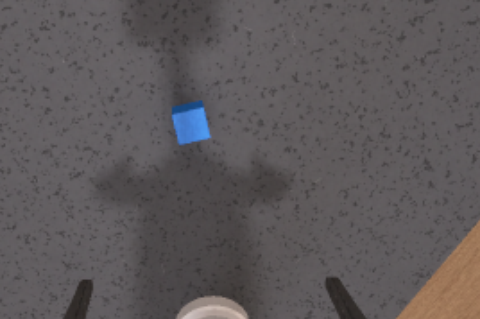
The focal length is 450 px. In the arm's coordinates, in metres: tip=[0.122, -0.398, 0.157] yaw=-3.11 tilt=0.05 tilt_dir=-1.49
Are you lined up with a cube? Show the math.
Cube: at (190, 122)
Where the gripper would land: (191, 114)
Gap right in the picture: about -0.001 m
Gap up in the picture: about -0.008 m
Picture right, in the arm's axes = (cos(yaw), sin(yaw)) = (cos(-3.11), sin(-3.11)) = (-1.000, -0.032)
Picture up, in the arm's axes = (-sin(yaw), cos(yaw)) = (0.032, -1.000)
Move = gap right * picture right + gap up * picture up = -0.001 * (-1.000, -0.032) + (-0.008) * (0.032, -1.000) = (0.001, 0.008) m
Goal = tip + move = (0.122, -0.398) + (0.001, 0.008) = (0.123, -0.390) m
Distance to move = sqrt(0.001^2 + 0.008^2) = 0.008 m
Lined up (within 0.02 m)? 0.008 < 0.02, so yes
